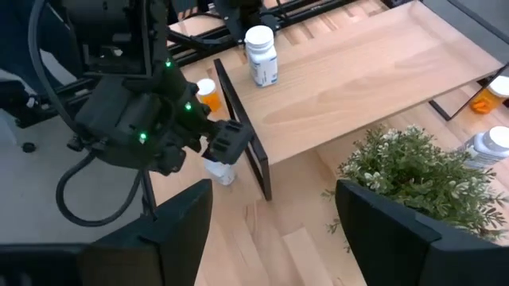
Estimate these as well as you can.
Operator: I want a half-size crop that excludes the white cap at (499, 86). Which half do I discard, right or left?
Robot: Right.
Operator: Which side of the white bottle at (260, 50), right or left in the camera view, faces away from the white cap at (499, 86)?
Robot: Left.
